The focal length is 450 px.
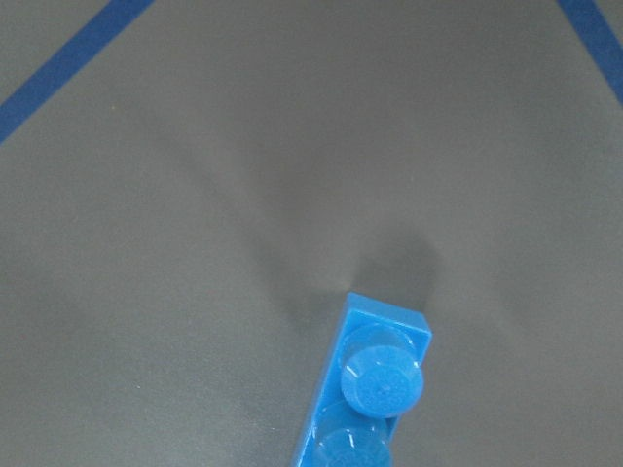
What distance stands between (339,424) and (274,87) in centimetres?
12.0

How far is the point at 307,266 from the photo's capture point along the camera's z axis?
7.03 inches

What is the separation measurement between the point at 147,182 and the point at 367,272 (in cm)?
9.2

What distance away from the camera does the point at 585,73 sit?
0.519ft

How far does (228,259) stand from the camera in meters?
0.18

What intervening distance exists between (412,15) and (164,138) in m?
0.10

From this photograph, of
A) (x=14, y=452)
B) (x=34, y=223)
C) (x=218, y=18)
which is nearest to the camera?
(x=218, y=18)

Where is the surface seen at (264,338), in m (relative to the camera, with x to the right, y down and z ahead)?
(-0.020, 0.042, 0.186)

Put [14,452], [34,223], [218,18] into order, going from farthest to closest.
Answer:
[14,452] → [34,223] → [218,18]

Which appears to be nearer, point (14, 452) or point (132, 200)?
point (132, 200)

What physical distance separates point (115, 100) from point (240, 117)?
0.05 m

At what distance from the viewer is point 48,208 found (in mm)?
179

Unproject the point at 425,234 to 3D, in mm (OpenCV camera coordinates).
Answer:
(44, 0, 173)

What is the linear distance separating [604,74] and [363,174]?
3.56 inches

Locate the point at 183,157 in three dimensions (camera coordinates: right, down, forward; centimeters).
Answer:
(-4.9, -3.0, 17.2)

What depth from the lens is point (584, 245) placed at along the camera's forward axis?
0.563 feet

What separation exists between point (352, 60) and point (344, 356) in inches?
4.09

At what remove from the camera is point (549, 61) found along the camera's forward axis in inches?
6.23

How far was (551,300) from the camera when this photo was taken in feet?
0.58

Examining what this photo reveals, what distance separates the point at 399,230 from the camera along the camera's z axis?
0.569ft

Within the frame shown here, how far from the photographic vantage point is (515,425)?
0.622 ft

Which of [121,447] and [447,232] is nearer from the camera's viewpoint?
[447,232]
